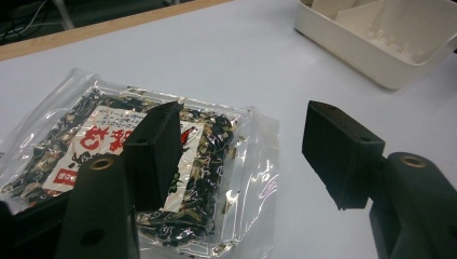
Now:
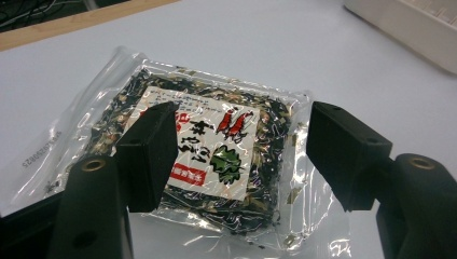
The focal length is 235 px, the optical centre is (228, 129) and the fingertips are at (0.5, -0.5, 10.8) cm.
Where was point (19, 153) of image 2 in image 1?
out of view
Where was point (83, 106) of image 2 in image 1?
[29, 126]
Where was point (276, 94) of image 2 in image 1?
[221, 110]
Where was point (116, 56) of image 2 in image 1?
[70, 77]
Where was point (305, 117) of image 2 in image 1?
[247, 131]
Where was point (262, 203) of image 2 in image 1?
[197, 214]
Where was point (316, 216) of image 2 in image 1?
[247, 225]
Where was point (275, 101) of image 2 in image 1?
[220, 117]
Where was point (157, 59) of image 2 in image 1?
[110, 80]
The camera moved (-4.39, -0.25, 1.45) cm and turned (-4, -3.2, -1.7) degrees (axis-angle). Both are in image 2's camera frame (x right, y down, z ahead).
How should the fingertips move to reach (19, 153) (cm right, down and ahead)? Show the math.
Match in image 1: out of view, so can't triangulate
Depth by eye ≈ 20.6 cm
Right of the camera ≈ -18.6 cm
Down from the camera ≈ 2.1 cm
From the fingertips = (right, down, depth) - fingertips = (-18.6, 2.1, 20.6) - (0.5, -0.5, 10.8) = (-19.1, 2.6, 9.8) cm
Would closing now pinch that exact spot? no
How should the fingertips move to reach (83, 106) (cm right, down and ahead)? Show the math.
Match in image 1: (29, 126)
Lens distortion: small
Without the rotation = (29, 126) rotated by (4, 3.2, 1.7) degrees = (50, 105)
Shift in x = 50 - 83 = -33 px
Pixels from centre = 50 - 228 = -178 px
Depth = (focal length · move right - pixels from centre · move ahead) / shift = (235 · (-4.39) - (-178) · 1.45) / (-33) = (-1031.65 - (-258.1)) / (-33) = -773.55 / (-33) = 23.4 cm
Right of the camera ≈ -14.6 cm
Down from the camera ≈ -2.4 cm
From the fingertips = (right, down, depth) - fingertips = (-14.6, -2.4, 23.4) - (0.5, -0.5, 10.8) = (-15.1, -1.9, 12.6) cm
Would closing now pinch that exact spot? no
